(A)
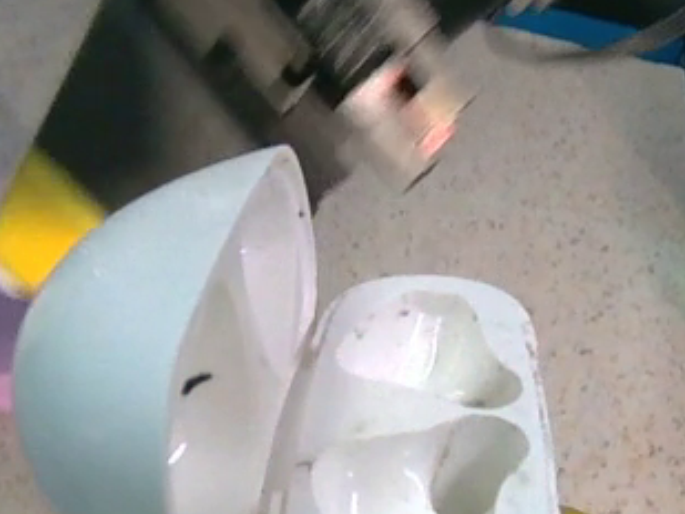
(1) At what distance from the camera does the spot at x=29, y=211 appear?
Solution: 17.4 centimeters
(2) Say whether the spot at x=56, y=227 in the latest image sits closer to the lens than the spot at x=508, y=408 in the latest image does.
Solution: No
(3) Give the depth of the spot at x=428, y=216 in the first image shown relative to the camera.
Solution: 42.5 centimeters
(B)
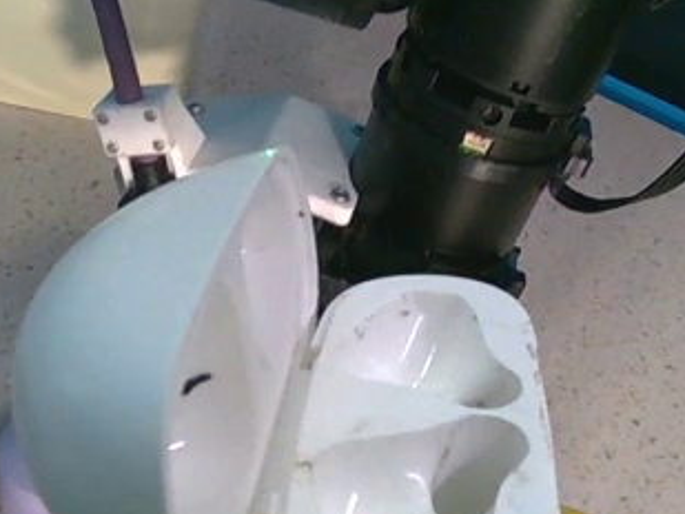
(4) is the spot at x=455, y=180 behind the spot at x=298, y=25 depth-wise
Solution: No
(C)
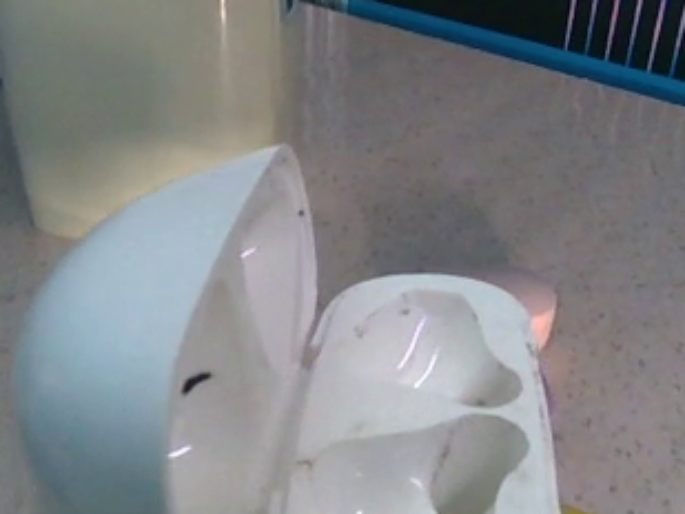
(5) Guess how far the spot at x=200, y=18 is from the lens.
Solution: 35.2 centimeters
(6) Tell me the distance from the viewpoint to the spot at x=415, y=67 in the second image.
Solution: 23.1 centimeters
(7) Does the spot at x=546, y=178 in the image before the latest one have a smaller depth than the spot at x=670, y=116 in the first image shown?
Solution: Yes
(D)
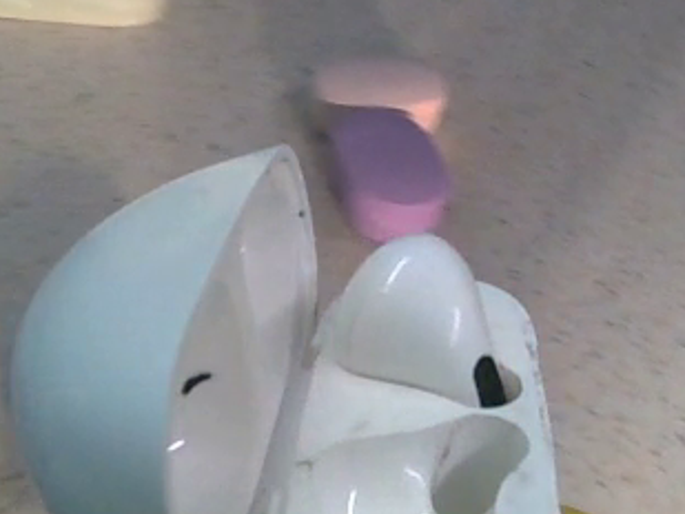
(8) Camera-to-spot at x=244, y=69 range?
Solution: 40.3 centimeters
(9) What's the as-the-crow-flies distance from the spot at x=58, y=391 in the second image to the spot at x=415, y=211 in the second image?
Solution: 19.5 centimeters
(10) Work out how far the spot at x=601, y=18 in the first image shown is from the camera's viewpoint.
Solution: 65.6 centimeters
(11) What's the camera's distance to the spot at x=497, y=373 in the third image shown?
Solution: 7.5 centimeters
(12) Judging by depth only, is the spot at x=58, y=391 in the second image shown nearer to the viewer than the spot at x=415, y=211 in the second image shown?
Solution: Yes
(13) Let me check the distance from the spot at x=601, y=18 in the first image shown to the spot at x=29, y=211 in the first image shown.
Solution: 57.7 centimeters
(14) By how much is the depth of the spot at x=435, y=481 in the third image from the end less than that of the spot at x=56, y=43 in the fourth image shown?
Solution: 33.2 centimeters
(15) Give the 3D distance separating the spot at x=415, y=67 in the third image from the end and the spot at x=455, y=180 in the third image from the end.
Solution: 3.2 centimeters
